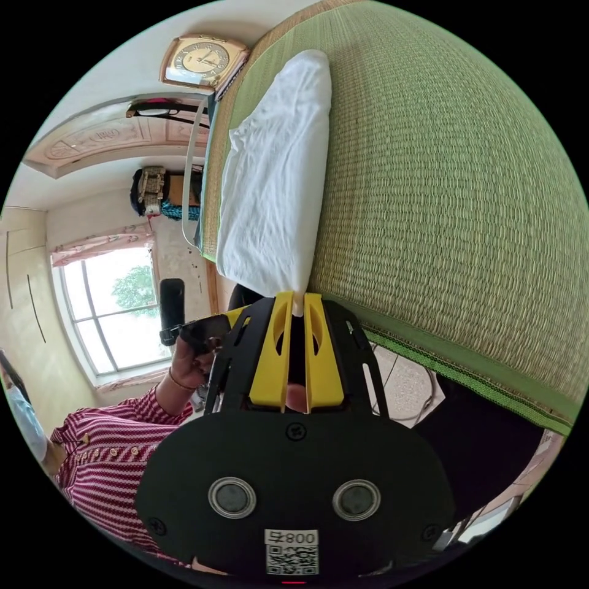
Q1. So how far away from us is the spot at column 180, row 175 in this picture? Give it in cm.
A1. Around 168.1 cm.

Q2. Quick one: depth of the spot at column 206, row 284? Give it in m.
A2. It's about 3.046 m away.

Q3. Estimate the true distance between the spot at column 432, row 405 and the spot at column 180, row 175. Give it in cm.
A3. roughly 334.7 cm

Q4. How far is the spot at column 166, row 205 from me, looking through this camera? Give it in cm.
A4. Somewhere near 164.5 cm.

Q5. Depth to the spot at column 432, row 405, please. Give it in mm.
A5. I'd estimate 570 mm.

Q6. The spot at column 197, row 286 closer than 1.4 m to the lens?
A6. no

